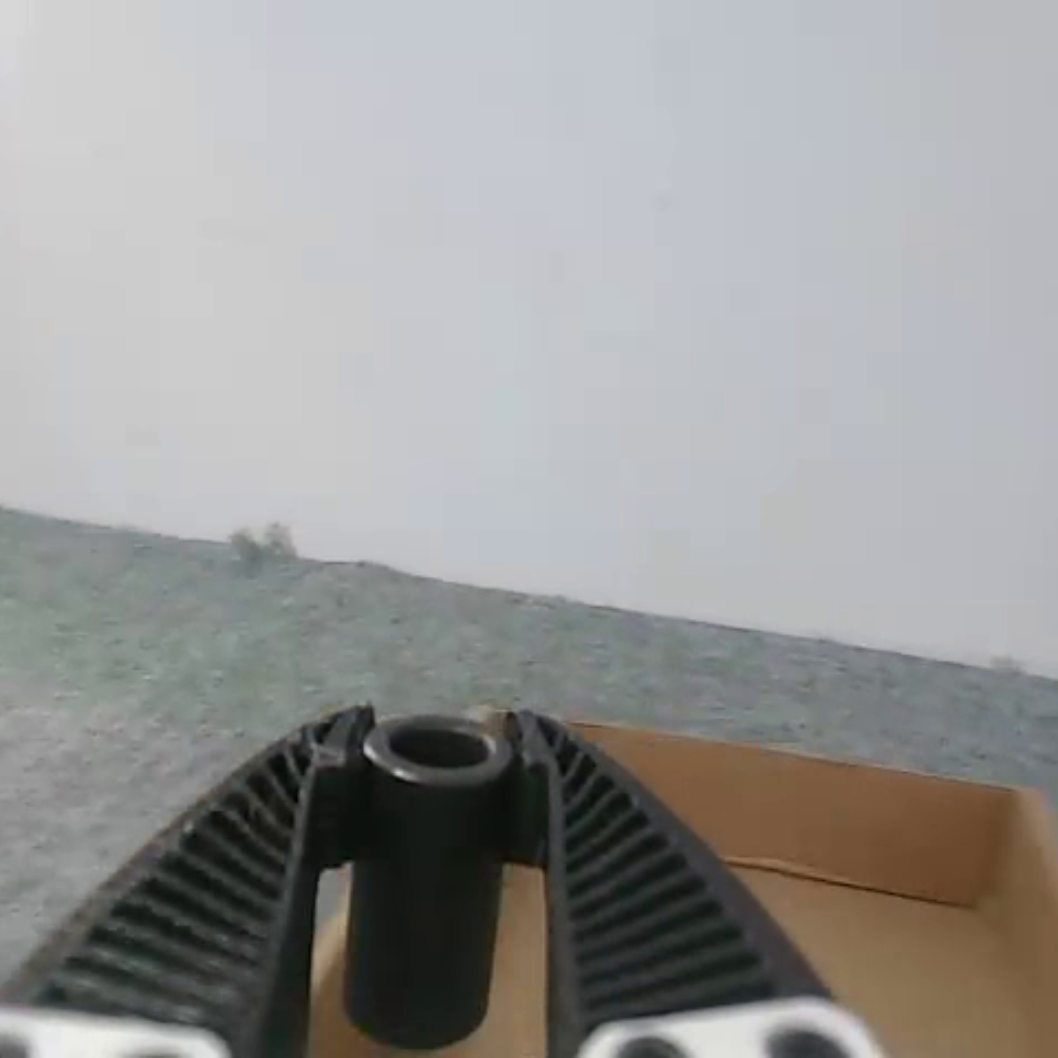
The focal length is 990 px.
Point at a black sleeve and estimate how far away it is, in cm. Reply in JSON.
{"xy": [428, 882], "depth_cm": 11.2}
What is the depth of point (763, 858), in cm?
27.6
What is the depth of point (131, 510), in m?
0.57
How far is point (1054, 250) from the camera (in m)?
0.35
